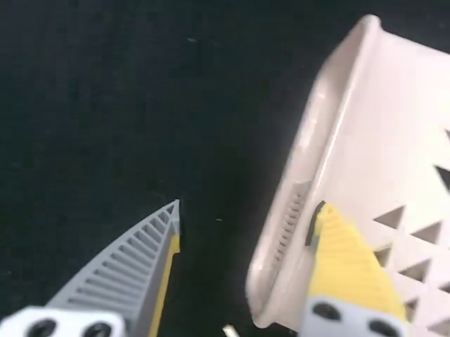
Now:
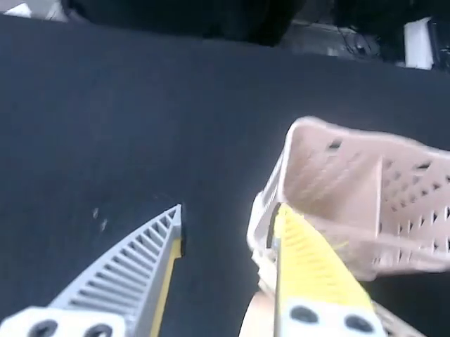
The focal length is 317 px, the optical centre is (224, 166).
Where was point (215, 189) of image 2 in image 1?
[132, 164]
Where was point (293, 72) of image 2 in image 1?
out of view
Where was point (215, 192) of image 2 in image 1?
[132, 170]
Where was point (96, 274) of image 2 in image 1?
on the gripper
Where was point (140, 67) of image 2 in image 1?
out of view
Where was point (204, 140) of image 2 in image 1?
[123, 57]
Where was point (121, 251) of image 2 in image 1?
on the gripper
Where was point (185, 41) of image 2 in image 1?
out of view
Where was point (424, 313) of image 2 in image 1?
out of view
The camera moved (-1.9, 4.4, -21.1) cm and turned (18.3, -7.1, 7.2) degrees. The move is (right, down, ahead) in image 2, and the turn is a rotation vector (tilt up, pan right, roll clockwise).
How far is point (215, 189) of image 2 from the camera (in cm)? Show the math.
Match in image 1: (132, 164)
Lens distortion: small
Corrected for the turn = (132, 164) rotated by (-18.3, 7.1, -7.2) degrees = (177, 277)
Parallax in y = 277 − 189 = 88 px
Pixels from centre = 277 − 166 = 111 px
Depth = (focal length × move down − pixels from centre × move ahead) / parallax = (317 × 4.4 − 111 × (-21.1)) / 88 = (1394.8 − (-2342.1)) / 88 = 3736.9 / 88 = 42.5 cm
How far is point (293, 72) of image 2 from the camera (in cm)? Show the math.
Match in image 1: out of view, so can't triangulate
Depth by eye ≈ 49.4 cm
